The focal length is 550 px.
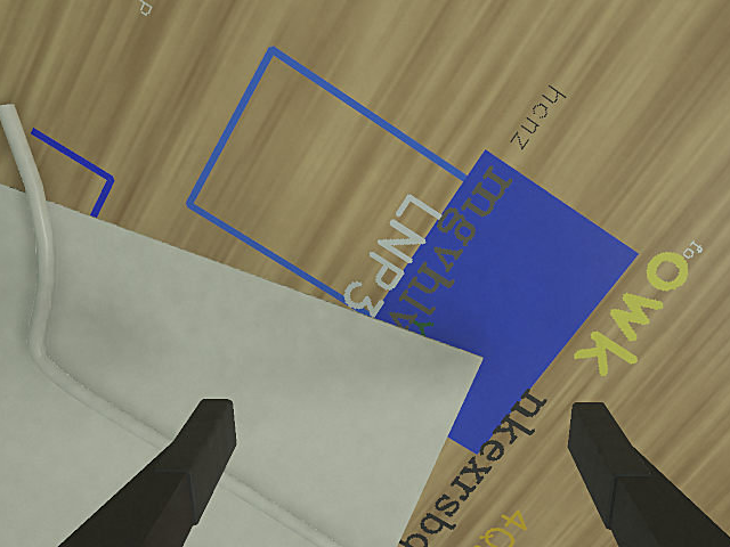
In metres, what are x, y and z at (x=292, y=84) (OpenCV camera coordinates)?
(-0.022, -0.059, 0.174)

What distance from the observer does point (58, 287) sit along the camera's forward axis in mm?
200

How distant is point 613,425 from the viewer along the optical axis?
0.145 m

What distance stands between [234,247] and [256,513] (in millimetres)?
107

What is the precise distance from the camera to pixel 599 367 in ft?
0.624

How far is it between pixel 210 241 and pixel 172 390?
2.34 inches

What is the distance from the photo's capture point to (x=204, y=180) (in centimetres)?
18.5

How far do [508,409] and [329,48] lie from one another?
0.138 m

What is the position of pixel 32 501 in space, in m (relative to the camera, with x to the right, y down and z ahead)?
(-0.132, 0.091, 0.227)

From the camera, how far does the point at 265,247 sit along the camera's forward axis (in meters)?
0.190

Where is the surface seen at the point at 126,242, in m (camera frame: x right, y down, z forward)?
(-0.081, -0.011, 0.193)

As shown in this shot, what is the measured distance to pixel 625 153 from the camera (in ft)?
0.556

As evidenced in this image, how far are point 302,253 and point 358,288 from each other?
2.3 centimetres

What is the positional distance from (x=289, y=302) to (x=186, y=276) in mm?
36

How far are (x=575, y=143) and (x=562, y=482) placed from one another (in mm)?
126

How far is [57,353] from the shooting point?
0.680 ft

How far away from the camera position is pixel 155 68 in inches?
6.95

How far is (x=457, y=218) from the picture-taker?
7.10 inches
